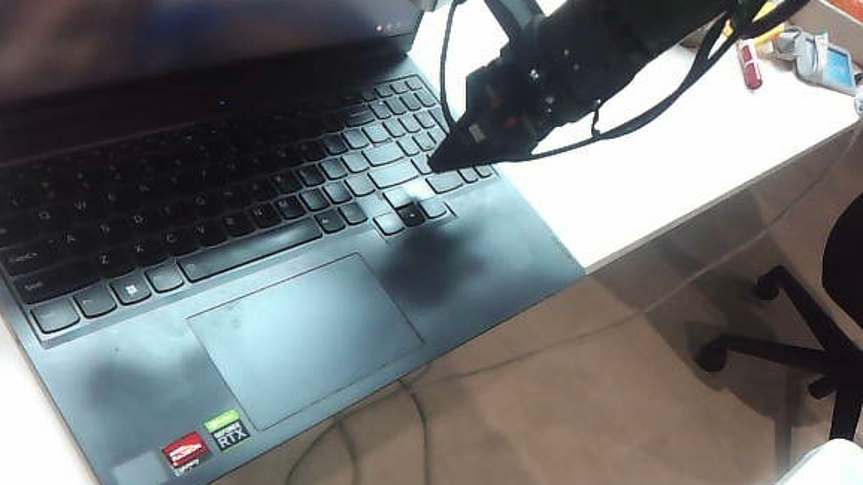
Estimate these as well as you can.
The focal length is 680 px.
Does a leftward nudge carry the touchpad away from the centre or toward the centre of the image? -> away from the centre
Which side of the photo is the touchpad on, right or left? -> left
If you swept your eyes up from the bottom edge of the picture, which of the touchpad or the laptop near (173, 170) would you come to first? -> the touchpad
